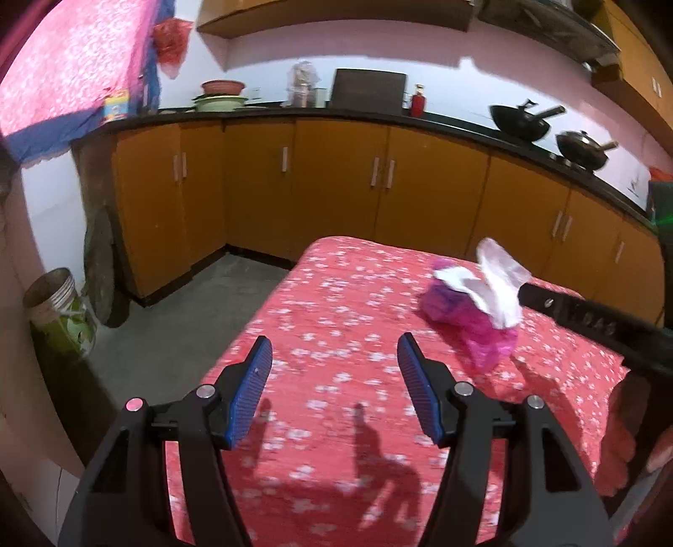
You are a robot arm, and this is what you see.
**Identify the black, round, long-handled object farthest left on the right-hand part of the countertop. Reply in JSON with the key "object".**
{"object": "pan"}

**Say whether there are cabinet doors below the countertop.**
Yes, there are.

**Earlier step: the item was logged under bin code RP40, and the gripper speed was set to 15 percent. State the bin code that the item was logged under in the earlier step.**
RP40

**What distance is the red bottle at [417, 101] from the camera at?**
About 110.9 centimeters.

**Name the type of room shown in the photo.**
A kitchen

